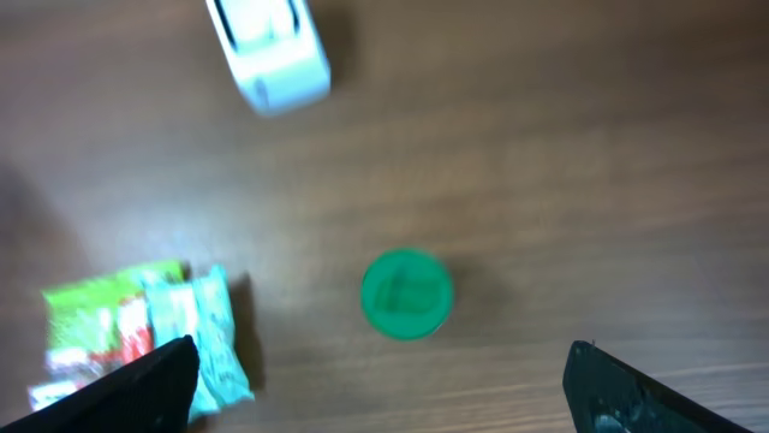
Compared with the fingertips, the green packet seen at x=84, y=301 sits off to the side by 11.5 inches to the left.
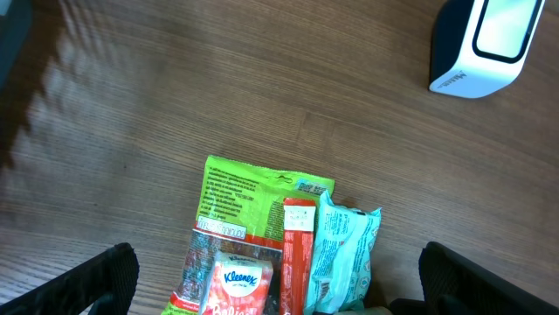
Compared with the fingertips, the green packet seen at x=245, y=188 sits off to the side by 1.3 inches to the left.
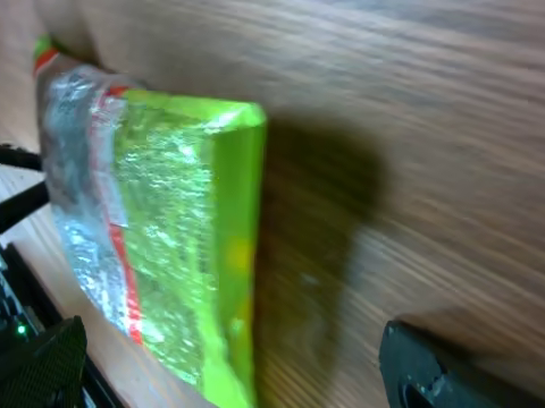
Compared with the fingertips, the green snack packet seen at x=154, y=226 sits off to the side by 1.0 inches to the left.
